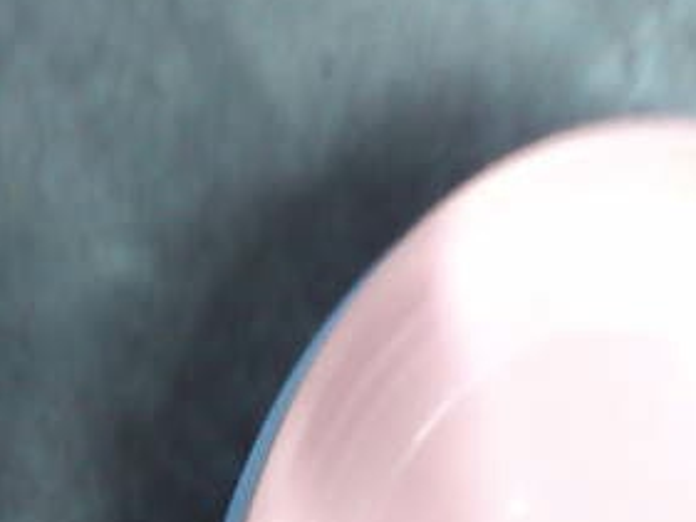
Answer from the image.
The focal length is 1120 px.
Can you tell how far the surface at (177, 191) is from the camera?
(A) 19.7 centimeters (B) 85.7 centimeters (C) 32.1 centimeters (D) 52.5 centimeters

(A) 19.7 centimeters

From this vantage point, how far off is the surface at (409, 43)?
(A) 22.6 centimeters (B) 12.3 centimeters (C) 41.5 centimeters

(A) 22.6 centimeters

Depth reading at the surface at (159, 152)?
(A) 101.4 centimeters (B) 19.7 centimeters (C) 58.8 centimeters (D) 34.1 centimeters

(B) 19.7 centimeters

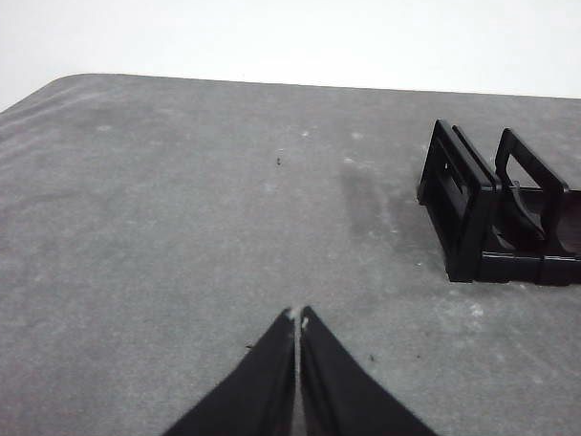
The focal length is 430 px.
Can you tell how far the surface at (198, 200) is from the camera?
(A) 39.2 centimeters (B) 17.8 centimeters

(A) 39.2 centimeters

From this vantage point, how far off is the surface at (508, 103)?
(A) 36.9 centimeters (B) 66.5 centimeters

(B) 66.5 centimeters

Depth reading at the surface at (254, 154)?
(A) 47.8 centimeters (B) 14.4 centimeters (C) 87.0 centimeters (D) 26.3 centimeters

(A) 47.8 centimeters

